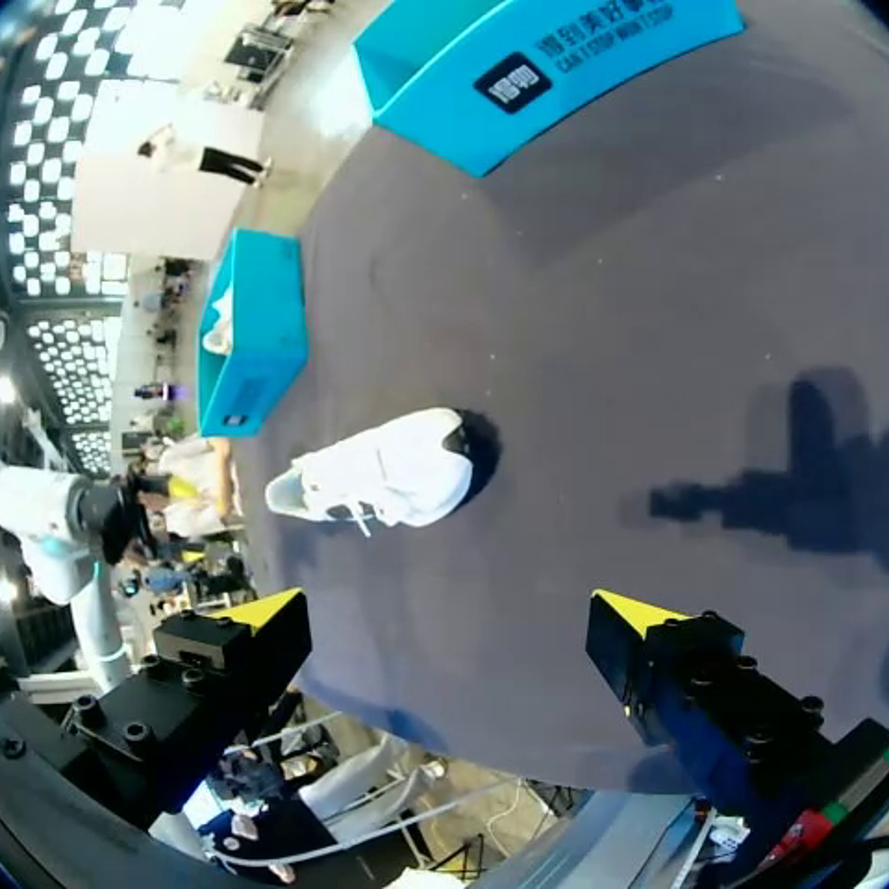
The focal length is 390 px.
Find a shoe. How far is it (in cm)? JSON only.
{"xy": [384, 469], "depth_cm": 35.2}
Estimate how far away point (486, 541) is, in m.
0.364
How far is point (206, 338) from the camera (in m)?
0.769
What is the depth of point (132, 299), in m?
5.491
